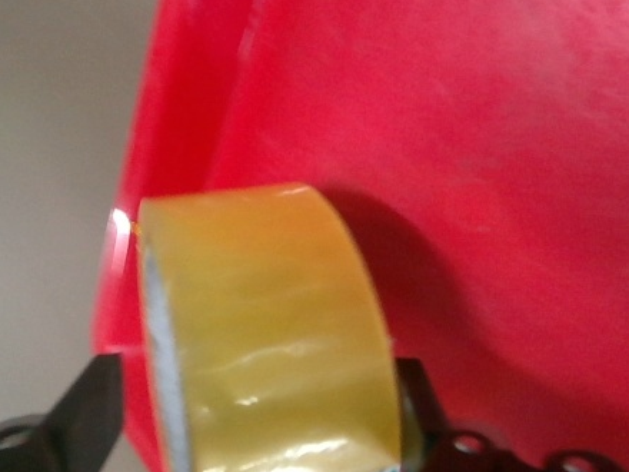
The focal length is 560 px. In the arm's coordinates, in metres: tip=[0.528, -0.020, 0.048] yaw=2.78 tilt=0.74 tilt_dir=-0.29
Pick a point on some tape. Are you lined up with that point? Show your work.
Tape: at (273, 378)
Spot straight below the gripper: (261, 378)
Error right in the image ≈ 0.030 m
Error up in the image ≈ 0.021 m
Image right, in the arm's axes = (cos(yaw), sin(yaw)) = (cos(2.78), sin(2.78)) = (-0.935, 0.354)
Image up, in the arm's axes = (-sin(yaw), cos(yaw)) = (-0.354, -0.935)
Move = error right × image right + error up × image up = 0.030 × (-0.935, 0.354) + 0.021 × (-0.354, -0.935) = (-0.035, -0.009) m
Target = tip + move = (0.528, -0.020) + (-0.035, -0.009) = (0.493, -0.029) m
Distance to move = √((-0.035)² + (-0.009)²) = 0.036 m
Lined up (within 0.02 m)? 0.036 ≥ 0.02, so no
